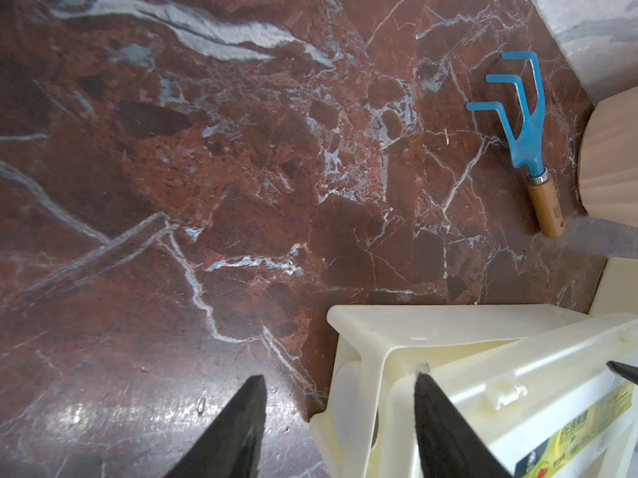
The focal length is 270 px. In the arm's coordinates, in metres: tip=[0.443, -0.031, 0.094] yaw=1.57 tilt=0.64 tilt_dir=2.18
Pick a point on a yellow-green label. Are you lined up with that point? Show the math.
Yellow-green label: at (559, 449)
Spot straight below the gripper: (270, 312)
Offset right in the picture ≈ 0.147 m
Offset up in the picture ≈ -0.082 m
Picture right, in the arm's axes = (cos(yaw), sin(yaw)) = (cos(1.57), sin(1.57)) = (0.001, 1.000)
Picture up, in the arm's axes = (-sin(yaw), cos(yaw)) = (-1.000, 0.001)
Move = offset right × picture right + offset up × picture up = 0.147 × (0.001, 1.000) + (-0.082) × (-1.000, 0.001) = (0.082, 0.147) m
Target = tip + move = (0.443, -0.031) + (0.082, 0.147) = (0.525, 0.116) m
Distance to move = √(0.082² + 0.147²) = 0.168 m
Lined up (within 0.02 m)? 0.168 ≥ 0.02, so no
